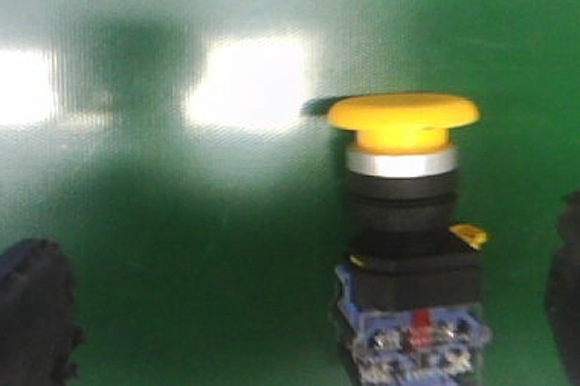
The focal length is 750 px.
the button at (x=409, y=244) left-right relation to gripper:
right
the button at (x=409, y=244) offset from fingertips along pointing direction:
7 centimetres
